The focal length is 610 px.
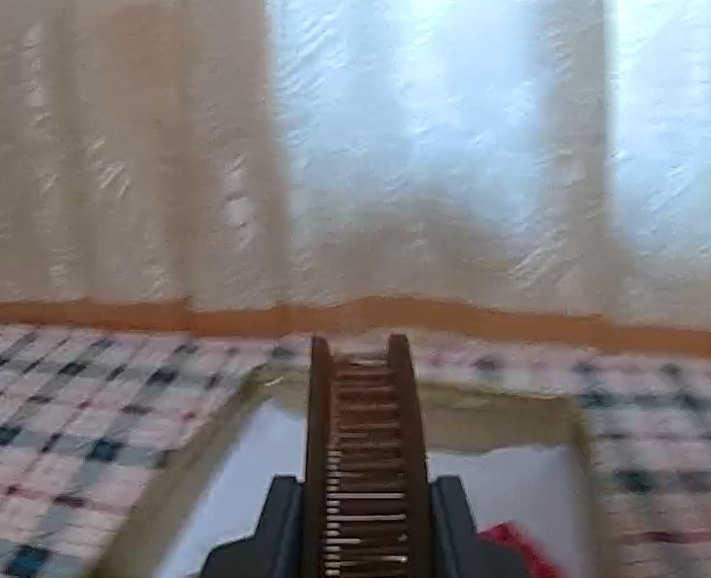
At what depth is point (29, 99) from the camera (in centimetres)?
46.2

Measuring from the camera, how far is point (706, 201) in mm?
446

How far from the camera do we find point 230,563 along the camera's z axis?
85 mm

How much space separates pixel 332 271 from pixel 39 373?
0.261 metres

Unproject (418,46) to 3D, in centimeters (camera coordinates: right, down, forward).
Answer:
(5.0, -19.9, 46.6)

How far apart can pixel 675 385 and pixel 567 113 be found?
0.241 metres

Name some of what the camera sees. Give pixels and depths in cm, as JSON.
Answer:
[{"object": "brown comb", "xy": [363, 419], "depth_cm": 12.5}, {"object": "shallow white-floored box", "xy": [512, 424], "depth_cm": 33.5}]

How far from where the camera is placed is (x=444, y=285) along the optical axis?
1.703 feet

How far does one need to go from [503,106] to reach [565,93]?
0.051m

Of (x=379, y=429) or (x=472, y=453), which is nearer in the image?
(x=379, y=429)

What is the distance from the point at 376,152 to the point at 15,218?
33.8 cm

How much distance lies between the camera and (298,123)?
1.474 feet

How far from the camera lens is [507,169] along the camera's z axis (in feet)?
1.535

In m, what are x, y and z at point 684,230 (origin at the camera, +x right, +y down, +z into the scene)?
(0.280, -0.055, 0.460)

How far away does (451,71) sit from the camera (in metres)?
0.464

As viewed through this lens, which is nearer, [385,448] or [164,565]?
[385,448]

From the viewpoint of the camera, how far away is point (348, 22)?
42.9 centimetres

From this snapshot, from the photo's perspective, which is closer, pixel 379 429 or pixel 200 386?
pixel 379 429
